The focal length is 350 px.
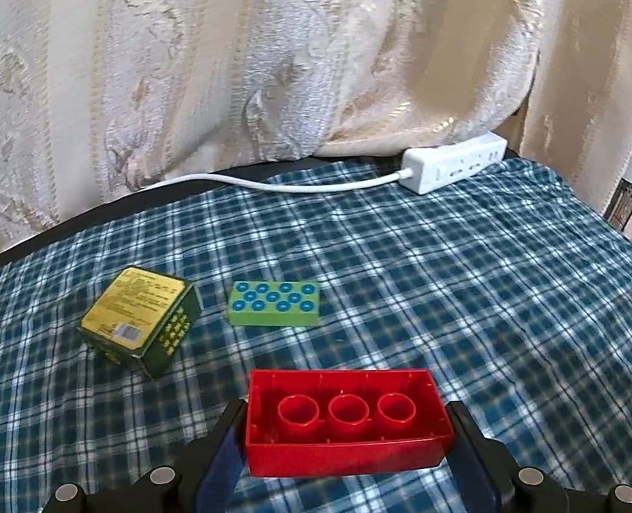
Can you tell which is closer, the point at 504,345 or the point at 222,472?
the point at 222,472

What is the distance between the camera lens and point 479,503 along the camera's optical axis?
0.064 metres

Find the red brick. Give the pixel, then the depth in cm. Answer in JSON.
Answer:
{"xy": [344, 423], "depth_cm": 9.1}

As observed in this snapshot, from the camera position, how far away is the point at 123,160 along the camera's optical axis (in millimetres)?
336

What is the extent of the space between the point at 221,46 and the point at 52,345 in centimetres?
28.3

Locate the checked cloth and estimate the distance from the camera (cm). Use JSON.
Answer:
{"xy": [459, 291], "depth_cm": 24.9}

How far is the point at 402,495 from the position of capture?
14.0cm

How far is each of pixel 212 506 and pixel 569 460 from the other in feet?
0.653

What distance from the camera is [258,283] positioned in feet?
0.785

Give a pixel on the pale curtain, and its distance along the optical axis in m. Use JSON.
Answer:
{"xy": [287, 57], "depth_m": 0.272}

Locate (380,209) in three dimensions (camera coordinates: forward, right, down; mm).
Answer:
(338, 62, -47)

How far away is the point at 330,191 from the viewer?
339 mm

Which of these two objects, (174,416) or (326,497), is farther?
(174,416)

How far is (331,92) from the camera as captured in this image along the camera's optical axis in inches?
12.47

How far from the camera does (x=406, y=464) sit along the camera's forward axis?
0.092 metres

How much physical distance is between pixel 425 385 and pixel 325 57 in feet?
0.932

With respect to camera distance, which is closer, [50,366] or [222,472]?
[222,472]

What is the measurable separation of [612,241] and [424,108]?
0.272 metres

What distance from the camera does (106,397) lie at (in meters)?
0.184

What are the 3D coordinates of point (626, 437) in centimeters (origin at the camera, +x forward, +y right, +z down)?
(14.2, 20.8, 11.2)
